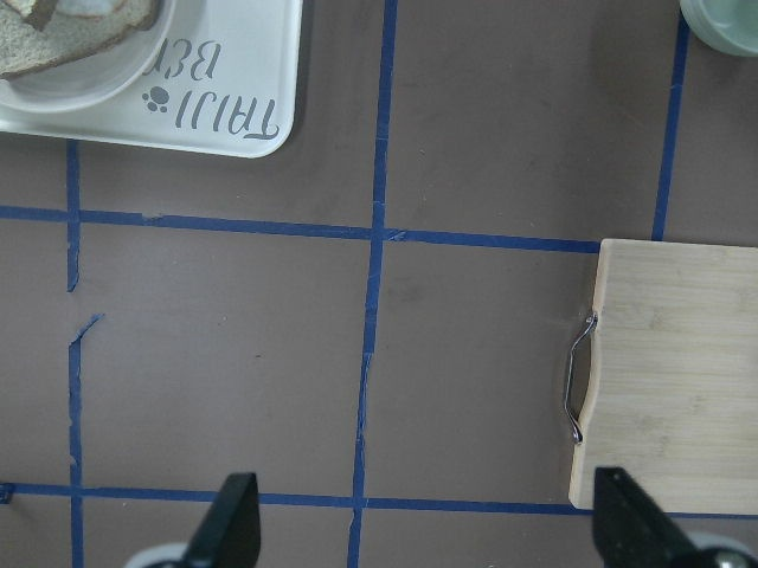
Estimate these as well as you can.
Getting the TCP in line with the plate at <75, 85> takes 25.2 centimeters left and 18.2 centimeters up.
Measured left/right from the fingertips, the bread at <72, 38> sits 24.1 centimeters left.
The gripper's vertical error to the bread at <72, 38>, expressed in its own frame, is 21.1 centimeters up.
Projected onto the approach axis, the distance from the fingertips to the plate at <75, 85> comes to 28.9 centimeters.
In the gripper's forward direction, the gap from the tips to the bread at <72, 38> measures 26.9 centimeters.
